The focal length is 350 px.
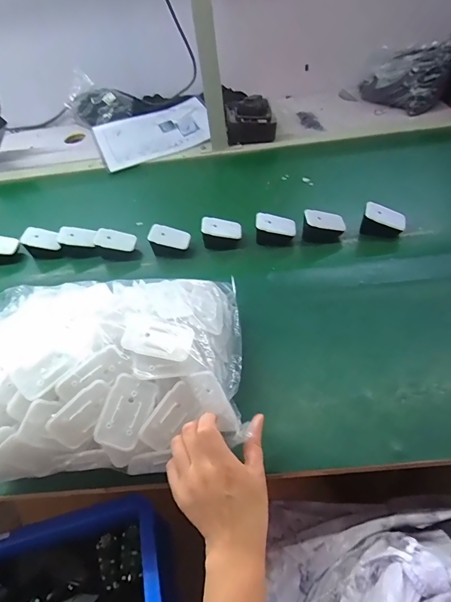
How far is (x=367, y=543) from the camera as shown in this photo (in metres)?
0.405

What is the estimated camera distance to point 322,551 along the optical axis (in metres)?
0.419

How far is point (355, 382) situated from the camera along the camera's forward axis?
47.5 centimetres

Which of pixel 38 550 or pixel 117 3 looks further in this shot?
pixel 117 3

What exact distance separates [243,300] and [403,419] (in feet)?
0.892

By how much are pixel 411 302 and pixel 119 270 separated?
0.479 m

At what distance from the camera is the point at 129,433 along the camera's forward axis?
0.347 meters

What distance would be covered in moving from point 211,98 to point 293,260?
0.400 m

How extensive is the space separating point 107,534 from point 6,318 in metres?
0.341

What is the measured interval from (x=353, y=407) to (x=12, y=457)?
15.87 inches

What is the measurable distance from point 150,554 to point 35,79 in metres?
1.085

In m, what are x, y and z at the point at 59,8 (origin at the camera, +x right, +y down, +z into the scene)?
(-0.372, -0.655, 0.795)

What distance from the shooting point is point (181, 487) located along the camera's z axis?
32.8cm

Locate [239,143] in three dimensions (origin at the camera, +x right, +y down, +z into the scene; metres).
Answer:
(0.032, -0.362, 0.815)

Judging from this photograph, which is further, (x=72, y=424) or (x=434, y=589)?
(x=72, y=424)

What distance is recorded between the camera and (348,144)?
752 millimetres

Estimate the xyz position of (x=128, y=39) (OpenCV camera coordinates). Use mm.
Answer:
(-223, -601, 817)

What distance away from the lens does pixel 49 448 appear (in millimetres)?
346

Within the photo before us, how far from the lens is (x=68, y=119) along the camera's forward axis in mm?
956

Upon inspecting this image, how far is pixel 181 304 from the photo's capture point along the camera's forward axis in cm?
39.9

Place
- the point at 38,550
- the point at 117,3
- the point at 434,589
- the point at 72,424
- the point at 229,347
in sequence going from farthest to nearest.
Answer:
the point at 117,3 → the point at 38,550 → the point at 229,347 → the point at 72,424 → the point at 434,589

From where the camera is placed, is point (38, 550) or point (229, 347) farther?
point (38, 550)

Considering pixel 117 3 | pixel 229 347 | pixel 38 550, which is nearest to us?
pixel 229 347
